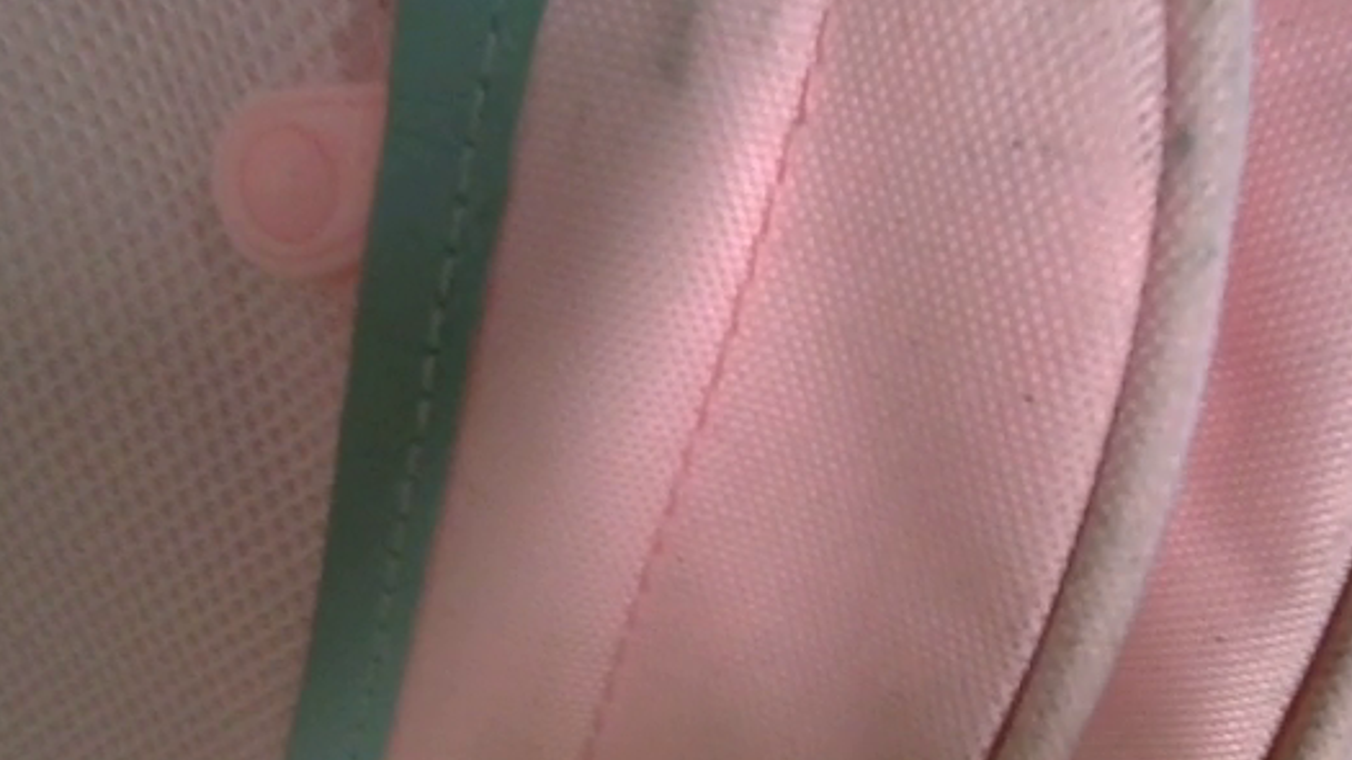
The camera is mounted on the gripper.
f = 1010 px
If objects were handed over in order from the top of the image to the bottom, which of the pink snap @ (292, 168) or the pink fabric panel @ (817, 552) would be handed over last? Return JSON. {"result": "the pink fabric panel"}
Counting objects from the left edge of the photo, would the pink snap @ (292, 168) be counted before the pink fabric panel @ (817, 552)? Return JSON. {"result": "yes"}
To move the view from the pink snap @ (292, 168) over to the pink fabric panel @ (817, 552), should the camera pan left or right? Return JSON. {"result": "right"}
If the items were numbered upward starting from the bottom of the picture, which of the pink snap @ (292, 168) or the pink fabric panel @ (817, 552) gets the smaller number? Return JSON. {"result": "the pink fabric panel"}
